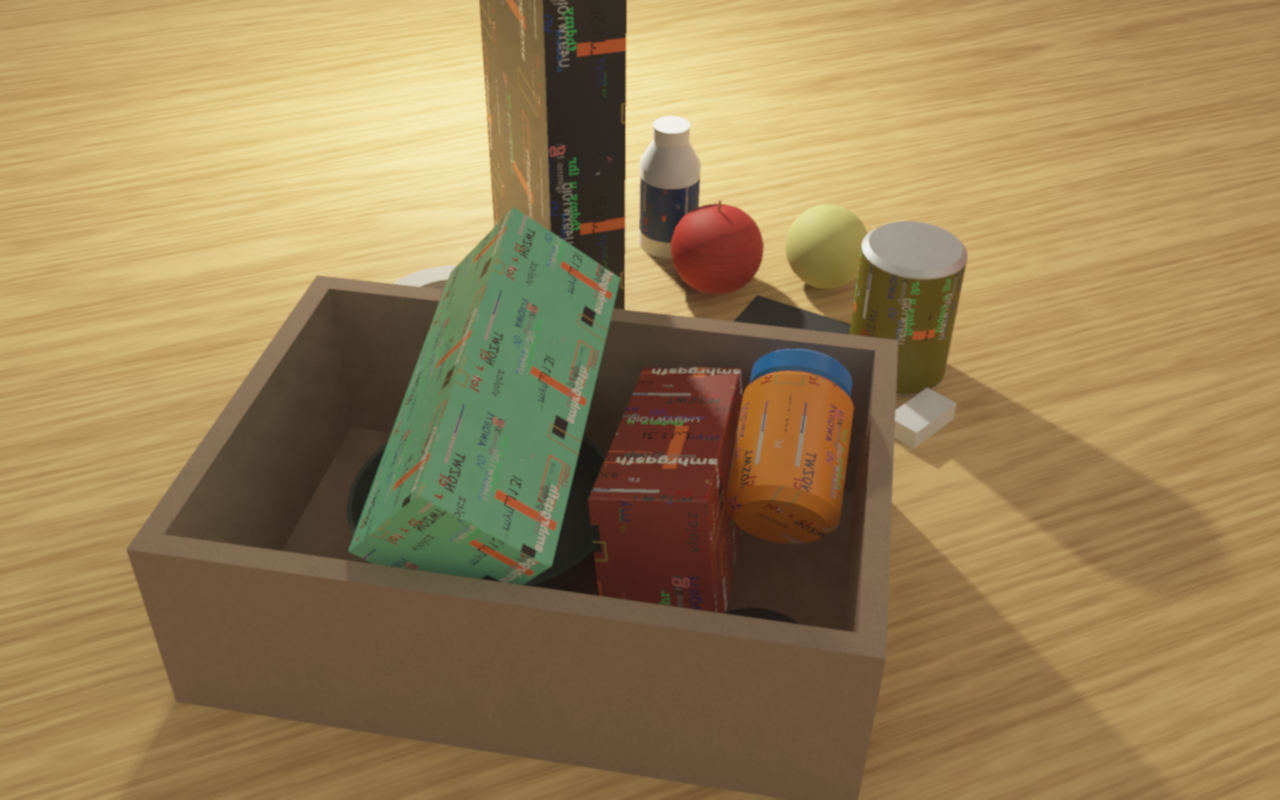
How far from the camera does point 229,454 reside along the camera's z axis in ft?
2.382

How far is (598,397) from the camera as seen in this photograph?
0.858 meters

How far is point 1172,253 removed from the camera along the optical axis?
44.04 inches

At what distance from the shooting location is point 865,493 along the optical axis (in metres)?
0.705

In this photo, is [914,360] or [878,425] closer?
[878,425]

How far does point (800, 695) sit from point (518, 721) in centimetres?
15.4

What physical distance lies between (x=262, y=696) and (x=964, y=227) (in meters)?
0.733

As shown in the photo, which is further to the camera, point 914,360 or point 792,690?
point 914,360

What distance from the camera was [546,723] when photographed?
0.679 meters

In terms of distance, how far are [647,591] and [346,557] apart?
8.83 inches

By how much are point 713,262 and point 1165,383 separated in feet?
1.158

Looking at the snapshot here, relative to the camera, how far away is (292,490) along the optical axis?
2.698ft

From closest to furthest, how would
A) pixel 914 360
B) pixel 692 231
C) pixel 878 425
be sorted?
pixel 878 425 → pixel 914 360 → pixel 692 231

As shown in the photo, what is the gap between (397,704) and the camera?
692mm

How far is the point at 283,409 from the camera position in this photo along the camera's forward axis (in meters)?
0.793

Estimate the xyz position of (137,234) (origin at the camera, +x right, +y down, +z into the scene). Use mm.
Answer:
(-436, -143, 1121)

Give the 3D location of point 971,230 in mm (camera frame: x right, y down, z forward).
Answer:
(293, -150, 1145)

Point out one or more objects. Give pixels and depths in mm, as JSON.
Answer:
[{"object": "jar", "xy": [791, 447], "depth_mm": 708}, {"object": "can", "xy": [910, 297], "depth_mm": 897}]
